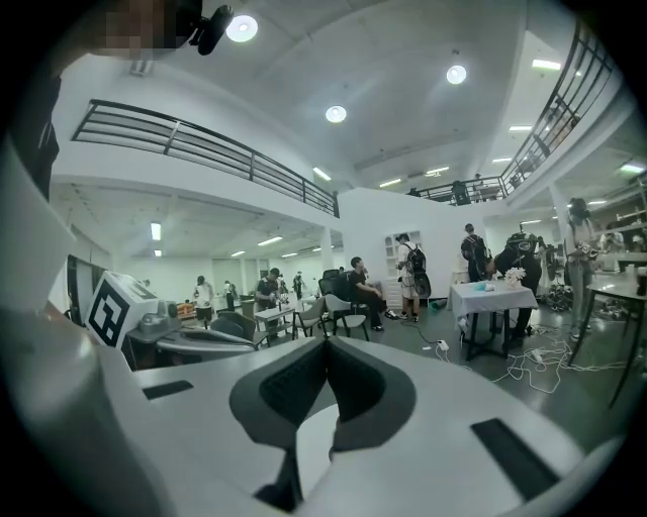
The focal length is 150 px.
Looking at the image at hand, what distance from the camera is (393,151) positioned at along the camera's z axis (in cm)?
573.6

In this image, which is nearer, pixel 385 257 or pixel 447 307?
pixel 447 307

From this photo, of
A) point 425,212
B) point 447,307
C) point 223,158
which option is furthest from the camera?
point 425,212

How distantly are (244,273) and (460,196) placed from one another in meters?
9.303

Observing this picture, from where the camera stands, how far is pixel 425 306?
3.406 meters

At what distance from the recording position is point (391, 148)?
555.6 centimetres

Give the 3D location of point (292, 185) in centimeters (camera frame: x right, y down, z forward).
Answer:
(-85.7, -186.0, 351.1)

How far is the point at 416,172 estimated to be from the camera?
7.084m

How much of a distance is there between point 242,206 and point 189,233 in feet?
8.014

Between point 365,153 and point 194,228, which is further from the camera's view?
point 365,153

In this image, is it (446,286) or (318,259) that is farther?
(318,259)

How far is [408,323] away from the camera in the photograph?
2.599 metres

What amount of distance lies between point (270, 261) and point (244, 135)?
191.48 inches

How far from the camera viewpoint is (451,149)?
497.4 cm

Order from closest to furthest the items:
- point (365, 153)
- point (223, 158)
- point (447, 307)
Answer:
point (447, 307) → point (223, 158) → point (365, 153)

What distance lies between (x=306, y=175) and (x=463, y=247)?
16.622 feet

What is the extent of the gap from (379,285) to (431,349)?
2.669 m

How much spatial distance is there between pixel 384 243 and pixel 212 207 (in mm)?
4355

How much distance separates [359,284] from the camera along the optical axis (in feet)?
9.756

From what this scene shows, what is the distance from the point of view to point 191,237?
3.581 m

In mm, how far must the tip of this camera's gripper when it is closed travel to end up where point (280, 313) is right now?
2879

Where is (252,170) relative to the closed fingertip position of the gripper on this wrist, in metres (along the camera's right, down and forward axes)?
(-1.501, -1.863, 2.512)

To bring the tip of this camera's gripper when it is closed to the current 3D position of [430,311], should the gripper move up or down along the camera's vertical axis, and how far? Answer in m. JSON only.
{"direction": "down", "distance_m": 1.128}

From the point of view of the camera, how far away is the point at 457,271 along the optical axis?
10.625 feet

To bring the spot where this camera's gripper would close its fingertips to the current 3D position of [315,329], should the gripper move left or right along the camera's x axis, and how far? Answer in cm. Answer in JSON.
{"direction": "left", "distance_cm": 22.2}

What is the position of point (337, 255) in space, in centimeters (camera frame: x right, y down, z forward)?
(49.7, -18.3, 743.7)

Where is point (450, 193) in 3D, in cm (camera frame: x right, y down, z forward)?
(470.5, -254.0, 458.2)
